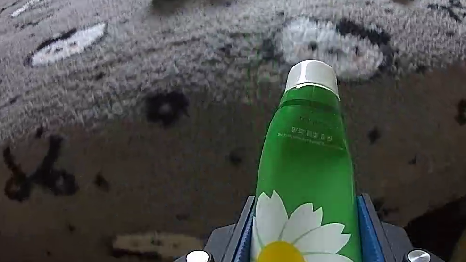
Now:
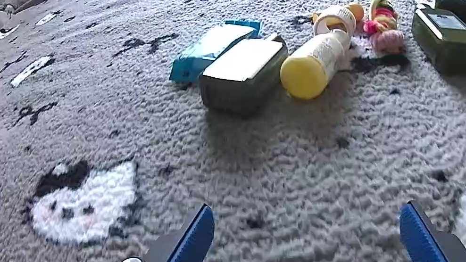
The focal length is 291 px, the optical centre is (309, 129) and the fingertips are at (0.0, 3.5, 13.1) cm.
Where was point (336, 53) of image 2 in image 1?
out of view
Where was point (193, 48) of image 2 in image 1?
out of view
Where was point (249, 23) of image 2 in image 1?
out of view
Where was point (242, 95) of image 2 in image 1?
out of view
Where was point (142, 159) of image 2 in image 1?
[111, 20]
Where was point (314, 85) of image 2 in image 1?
out of view
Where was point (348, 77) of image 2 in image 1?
out of view
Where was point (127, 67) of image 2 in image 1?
out of view
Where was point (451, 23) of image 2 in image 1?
out of view
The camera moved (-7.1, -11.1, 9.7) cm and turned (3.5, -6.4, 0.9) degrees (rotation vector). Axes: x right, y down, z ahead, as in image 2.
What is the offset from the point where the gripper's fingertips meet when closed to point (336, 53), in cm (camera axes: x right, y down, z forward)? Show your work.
Match in image 1: out of view, so can't triangulate
Depth ≈ 20.3 cm
Right of the camera ≈ 1.9 cm
Down from the camera ≈ -5.5 cm
From the fingertips = (right, down, depth) - fingertips = (1.9, -5.5, 20.3) - (0.0, 3.5, 13.1) = (1.9, -9.0, 7.2) cm
Between the fingers? no
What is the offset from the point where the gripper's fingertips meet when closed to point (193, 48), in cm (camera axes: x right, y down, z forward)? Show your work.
Match in image 1: out of view, so can't triangulate
Depth ≈ 22.0 cm
Right of the camera ≈ -9.6 cm
Down from the camera ≈ -6.7 cm
From the fingertips = (right, down, depth) - fingertips = (-9.6, -6.7, 22.0) - (0.0, 3.5, 13.1) = (-9.6, -10.2, 8.9) cm
Between the fingers? no
